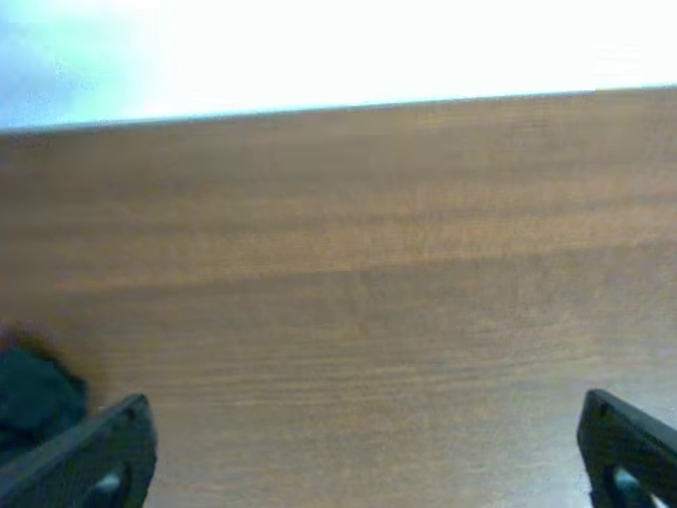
(1) So how far away from us is the spot at pixel column 0, row 291 in this picture?
[A] 147.9 centimetres
[B] 95.2 centimetres
[C] 61.3 centimetres
[D] 39.5 centimetres
Solution: D
(2) the camera and the spot at pixel column 409, row 51 less than 90 centimetres apart?
[A] No
[B] Yes
Solution: B
(3) Where along the depth axis is the spot at pixel column 408, row 68, counting from the camera?
[A] 186.4 centimetres
[B] 85.2 centimetres
[C] 38.9 centimetres
Solution: C
(4) What's the distance from my viewpoint to the spot at pixel column 78, row 109?
[A] 41.1 centimetres
[B] 24.4 centimetres
[C] 69.2 centimetres
[D] 14.5 centimetres
Solution: A
(5) I need to know if the spot at pixel column 375, row 237 is closer than 20 centimetres to the camera.
[A] No
[B] Yes
Solution: A
(6) Give me the depth of the spot at pixel column 164, row 361.
[A] 37.4 centimetres
[B] 67.7 centimetres
[C] 20.7 centimetres
[D] 122.6 centimetres
Solution: A
(7) How far would I have to move to get from the spot at pixel column 216, row 130 to the spot at pixel column 78, row 109 in a straight line?
[A] 5.5 centimetres
[B] 11.8 centimetres
Solution: B
